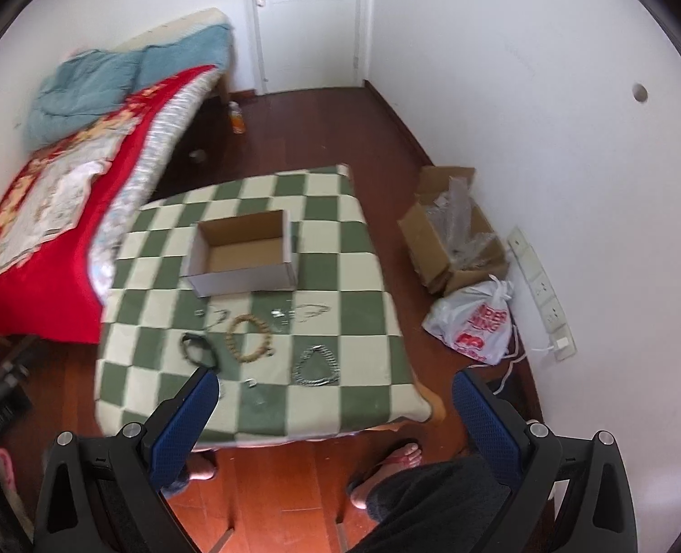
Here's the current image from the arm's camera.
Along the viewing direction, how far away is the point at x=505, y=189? 817 millimeters.
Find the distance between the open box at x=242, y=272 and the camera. 425 millimeters.
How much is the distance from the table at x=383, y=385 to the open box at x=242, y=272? 280 millimeters.
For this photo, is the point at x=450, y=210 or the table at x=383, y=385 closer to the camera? The table at x=383, y=385.
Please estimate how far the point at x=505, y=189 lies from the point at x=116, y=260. 1177 millimeters.
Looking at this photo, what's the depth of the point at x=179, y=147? 1570 millimeters.
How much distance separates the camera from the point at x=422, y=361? 863 millimeters.
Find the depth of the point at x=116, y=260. 508 millimeters.
